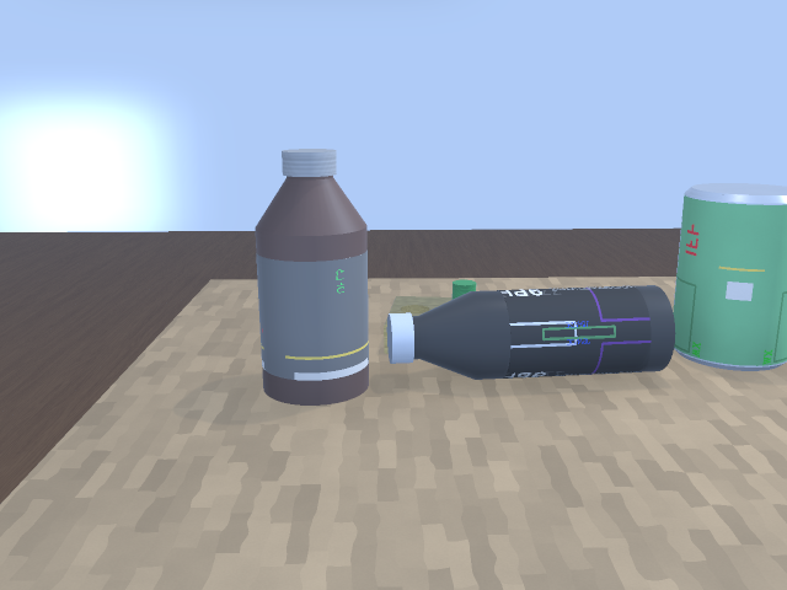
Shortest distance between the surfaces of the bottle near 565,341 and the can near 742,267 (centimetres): 2.7
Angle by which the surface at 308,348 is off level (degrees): 90
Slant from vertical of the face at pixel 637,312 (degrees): 39
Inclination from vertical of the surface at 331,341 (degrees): 0
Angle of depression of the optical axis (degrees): 15
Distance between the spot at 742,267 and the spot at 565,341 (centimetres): 12.0
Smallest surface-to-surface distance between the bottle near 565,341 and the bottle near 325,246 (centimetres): 1.3
